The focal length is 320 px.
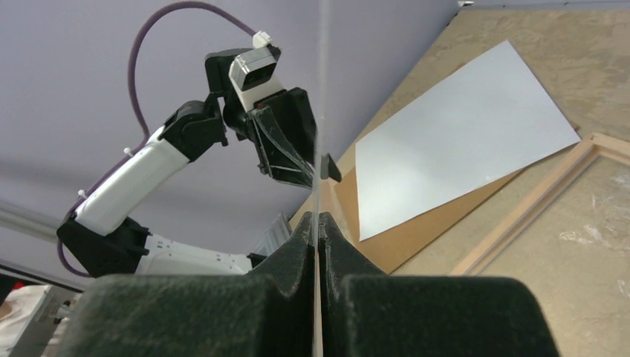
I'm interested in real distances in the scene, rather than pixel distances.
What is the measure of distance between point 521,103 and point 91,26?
31.63 inches

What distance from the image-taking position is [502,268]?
43.4cm

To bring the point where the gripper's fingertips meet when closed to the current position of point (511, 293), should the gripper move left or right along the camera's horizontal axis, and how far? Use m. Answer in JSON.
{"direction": "right", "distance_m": 0.021}

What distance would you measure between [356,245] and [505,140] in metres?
0.329

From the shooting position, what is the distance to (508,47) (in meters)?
0.611

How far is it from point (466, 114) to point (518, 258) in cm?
29.4

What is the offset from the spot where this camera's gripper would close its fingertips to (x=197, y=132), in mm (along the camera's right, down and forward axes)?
(-164, -84, 283)

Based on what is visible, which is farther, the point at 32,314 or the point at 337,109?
the point at 32,314

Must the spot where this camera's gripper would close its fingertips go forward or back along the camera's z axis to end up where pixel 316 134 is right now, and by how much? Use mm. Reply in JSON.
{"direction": "forward", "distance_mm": 253}

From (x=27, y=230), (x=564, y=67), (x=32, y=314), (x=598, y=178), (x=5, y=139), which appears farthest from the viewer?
(x=32, y=314)

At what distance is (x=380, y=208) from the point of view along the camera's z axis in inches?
25.94

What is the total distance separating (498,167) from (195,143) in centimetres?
45.9

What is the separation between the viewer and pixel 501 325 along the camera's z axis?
31 mm

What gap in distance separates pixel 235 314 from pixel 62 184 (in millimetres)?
911

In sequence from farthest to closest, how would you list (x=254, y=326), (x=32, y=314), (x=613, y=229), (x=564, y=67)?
(x=32, y=314) → (x=564, y=67) → (x=613, y=229) → (x=254, y=326)

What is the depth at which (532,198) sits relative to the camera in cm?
42.9

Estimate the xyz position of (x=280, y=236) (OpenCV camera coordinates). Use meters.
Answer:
(-0.112, 0.144, 0.892)

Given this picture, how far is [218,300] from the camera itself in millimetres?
32

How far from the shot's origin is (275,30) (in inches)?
28.46

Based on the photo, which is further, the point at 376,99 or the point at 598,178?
the point at 376,99

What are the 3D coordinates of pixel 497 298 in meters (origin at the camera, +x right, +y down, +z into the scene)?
(0.018, 0.012, 0.032)

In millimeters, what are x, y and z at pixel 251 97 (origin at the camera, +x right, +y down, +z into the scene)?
(-83, -104, 385)

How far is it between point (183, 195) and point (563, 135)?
2.626 ft

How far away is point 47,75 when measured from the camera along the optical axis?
63.3 cm

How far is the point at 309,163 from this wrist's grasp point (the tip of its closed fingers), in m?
0.257

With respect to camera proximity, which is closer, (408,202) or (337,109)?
(408,202)

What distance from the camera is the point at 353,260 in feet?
0.284
